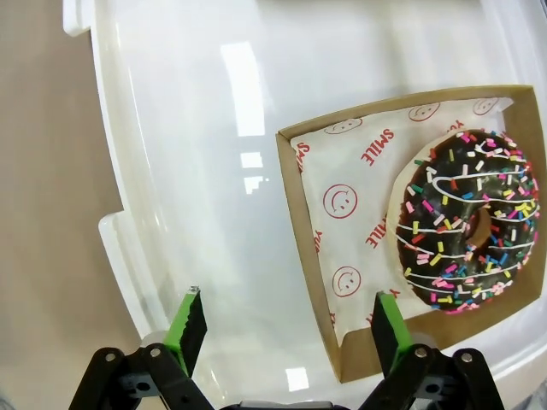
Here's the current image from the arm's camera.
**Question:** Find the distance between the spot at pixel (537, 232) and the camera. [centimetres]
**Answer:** 13.0 centimetres

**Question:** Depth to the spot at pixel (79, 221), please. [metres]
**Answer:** 0.163 metres

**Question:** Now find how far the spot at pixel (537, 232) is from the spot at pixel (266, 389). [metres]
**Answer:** 0.193 metres

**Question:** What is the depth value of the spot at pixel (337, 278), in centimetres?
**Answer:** 16.2 centimetres

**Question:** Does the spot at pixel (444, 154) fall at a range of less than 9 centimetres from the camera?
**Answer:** no

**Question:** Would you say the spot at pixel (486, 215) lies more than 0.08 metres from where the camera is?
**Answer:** yes

